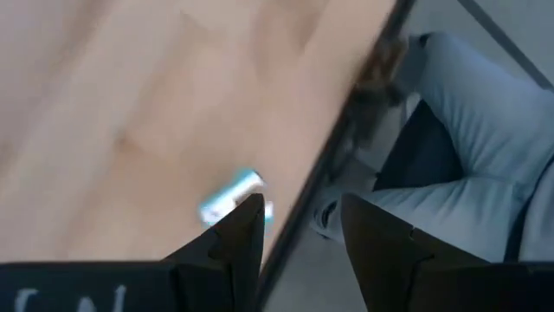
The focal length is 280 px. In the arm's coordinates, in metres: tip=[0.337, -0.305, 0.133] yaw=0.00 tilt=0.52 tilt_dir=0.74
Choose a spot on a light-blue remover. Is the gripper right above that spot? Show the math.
Light-blue remover: at (235, 195)
Going straight down, the gripper lands at: (229, 181)
Error right in the image ≈ 0.003 m
Error up in the image ≈ -0.011 m
Image right, in the arm's axes = (cos(yaw), sin(yaw)) = (cos(0.00), sin(0.00)) = (1.000, 0.000)
Image up, in the arm's axes = (-sin(yaw), cos(yaw)) = (0.000, 1.000)
Move = error right × image right + error up × image up = 0.003 × (1.000, 0.000) + (-0.011) × (0.000, 1.000) = (0.003, -0.011) m
New position = tip + move = (0.337, -0.305) + (0.003, -0.011) = (0.340, -0.316) m
Length of the move = √(0.003² + (-0.011)²) = 0.011 m
Lined up (within 0.02 m)? 0.011 < 0.02, so yes
